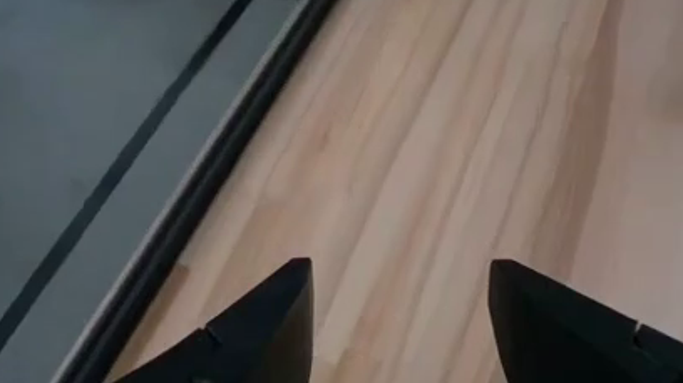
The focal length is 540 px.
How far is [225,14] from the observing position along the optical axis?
6.622 ft

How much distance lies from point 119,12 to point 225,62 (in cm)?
65.9

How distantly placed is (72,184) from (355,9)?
4.794 feet

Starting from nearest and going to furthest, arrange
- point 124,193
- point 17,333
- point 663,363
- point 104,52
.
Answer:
point 663,363, point 17,333, point 124,193, point 104,52

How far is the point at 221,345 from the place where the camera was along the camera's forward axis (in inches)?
2.73

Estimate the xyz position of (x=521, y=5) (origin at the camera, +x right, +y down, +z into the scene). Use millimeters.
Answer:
(162, -167, 482)

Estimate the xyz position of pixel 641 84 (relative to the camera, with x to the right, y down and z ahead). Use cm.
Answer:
(22.9, -8.2, 40.6)

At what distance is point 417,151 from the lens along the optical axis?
0.425 m

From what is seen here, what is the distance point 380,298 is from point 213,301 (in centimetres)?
12.4

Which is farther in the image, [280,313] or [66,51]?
[66,51]

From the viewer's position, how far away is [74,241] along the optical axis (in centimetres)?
158.0

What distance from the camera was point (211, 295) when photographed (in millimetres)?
401

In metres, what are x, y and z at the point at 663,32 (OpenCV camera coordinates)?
(0.259, -0.128, 0.426)

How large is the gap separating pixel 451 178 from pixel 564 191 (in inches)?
3.17

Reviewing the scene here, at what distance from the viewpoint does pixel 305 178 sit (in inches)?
17.24

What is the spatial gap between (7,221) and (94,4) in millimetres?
1047

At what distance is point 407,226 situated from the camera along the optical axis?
39.1cm

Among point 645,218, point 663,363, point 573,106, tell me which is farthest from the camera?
point 573,106

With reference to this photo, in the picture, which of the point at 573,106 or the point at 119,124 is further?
the point at 119,124

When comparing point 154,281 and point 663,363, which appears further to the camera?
point 154,281

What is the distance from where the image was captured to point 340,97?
47.6 centimetres

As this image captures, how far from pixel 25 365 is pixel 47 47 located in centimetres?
133.6

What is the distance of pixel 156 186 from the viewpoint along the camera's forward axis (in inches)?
63.97
